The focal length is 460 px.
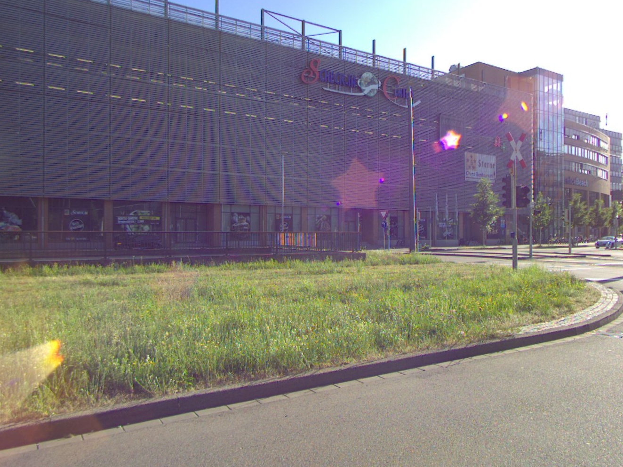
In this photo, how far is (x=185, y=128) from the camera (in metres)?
45.3

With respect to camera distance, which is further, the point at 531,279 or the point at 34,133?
the point at 34,133

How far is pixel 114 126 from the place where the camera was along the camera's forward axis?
41686mm

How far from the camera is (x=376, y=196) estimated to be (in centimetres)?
5921

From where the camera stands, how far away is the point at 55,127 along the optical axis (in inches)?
1543

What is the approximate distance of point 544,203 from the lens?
210 feet

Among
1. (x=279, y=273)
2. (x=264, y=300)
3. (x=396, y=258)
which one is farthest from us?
(x=396, y=258)

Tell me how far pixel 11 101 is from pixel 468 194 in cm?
5750

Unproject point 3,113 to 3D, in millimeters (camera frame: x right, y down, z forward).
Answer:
(-25381, -9552, 36905)

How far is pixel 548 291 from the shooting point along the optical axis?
10.0 m

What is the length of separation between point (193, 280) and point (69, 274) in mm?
4517

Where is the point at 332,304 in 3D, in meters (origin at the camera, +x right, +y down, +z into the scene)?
(0.38, 1.28, 8.70)

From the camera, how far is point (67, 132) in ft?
130

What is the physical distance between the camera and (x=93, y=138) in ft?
134

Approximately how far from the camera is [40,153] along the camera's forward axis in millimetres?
38451

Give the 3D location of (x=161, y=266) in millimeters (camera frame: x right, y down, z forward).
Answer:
(-5654, 1208, 17145)

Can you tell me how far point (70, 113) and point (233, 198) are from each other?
1696 cm

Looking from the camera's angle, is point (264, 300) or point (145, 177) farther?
point (145, 177)

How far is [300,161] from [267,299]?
148ft

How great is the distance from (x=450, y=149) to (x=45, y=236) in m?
52.0

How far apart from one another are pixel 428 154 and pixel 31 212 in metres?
48.7

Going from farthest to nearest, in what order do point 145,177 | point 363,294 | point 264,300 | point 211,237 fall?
point 211,237 → point 145,177 → point 363,294 → point 264,300
